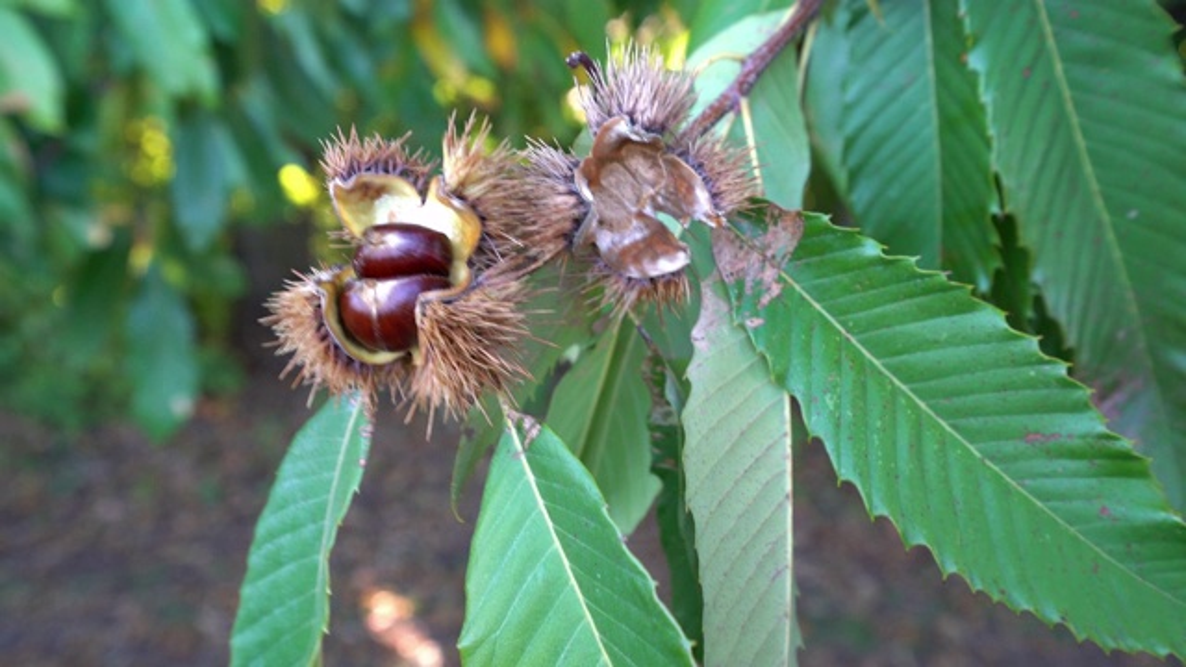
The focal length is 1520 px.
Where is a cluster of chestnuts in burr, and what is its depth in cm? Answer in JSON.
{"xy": [499, 238], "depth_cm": 35.6}
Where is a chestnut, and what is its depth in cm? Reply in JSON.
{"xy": [384, 310], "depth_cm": 34.9}
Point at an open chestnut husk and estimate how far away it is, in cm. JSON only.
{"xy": [414, 275], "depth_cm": 34.9}
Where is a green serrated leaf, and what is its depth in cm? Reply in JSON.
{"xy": [610, 421], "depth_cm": 42.2}
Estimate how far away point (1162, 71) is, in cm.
40.7
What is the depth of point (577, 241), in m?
0.36
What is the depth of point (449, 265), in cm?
35.7
